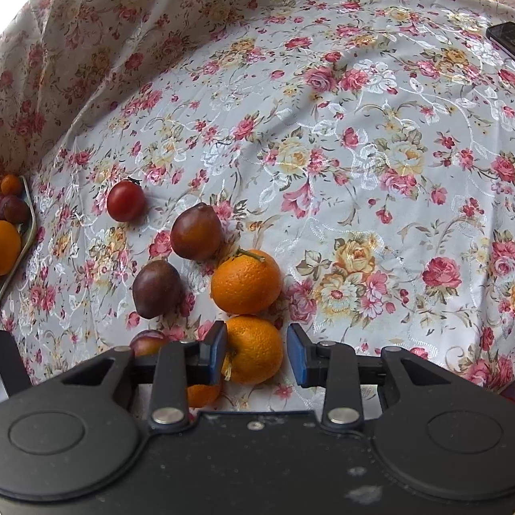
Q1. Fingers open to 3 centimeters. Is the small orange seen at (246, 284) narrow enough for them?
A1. No.

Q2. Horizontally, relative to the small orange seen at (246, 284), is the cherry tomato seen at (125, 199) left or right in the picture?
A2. Left.

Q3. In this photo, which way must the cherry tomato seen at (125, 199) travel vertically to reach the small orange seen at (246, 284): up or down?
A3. Down.

